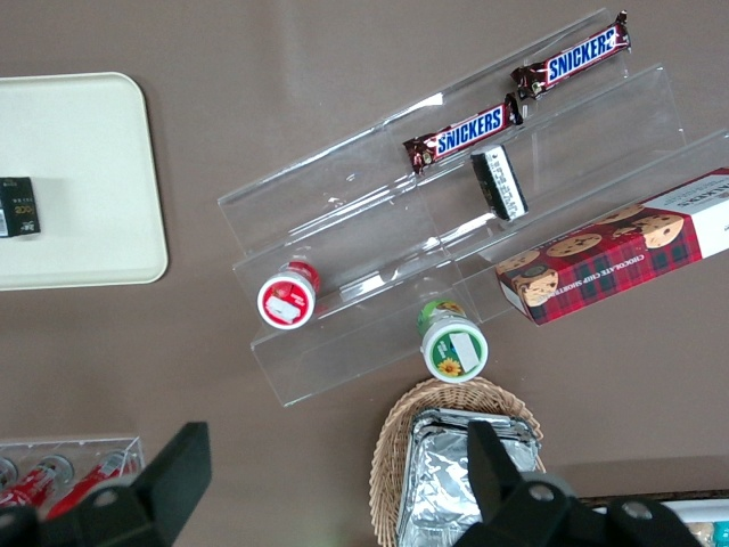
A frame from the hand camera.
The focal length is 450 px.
Query: Which is the closer of the two, the surface at 371,340 or the surface at 175,384?
Result: surface at 371,340
Query: Estimate the camera's range to the surface at 341,350. In millimeters, please. No need to be exact. Leave out the unit.
Result: 484
Query: Give me the depth of the surface at 240,71. In millimeters, please. No need to be exact. Leave out the unit.
Result: 525
Query: What's the distance to the surface at 384,204 from the camera position? In millimeters, please. No need to be exact. Leave out the unit.
Result: 548
Query: Looking at this photo, what's the depth of the surface at 324,529? In millimeters, please. No need to be exact. Leave out the unit.
Result: 655
Query: What's the range from the camera to the surface at 231,300? In millimeters, please. No need to be exact. Leave out the unit.
Result: 587
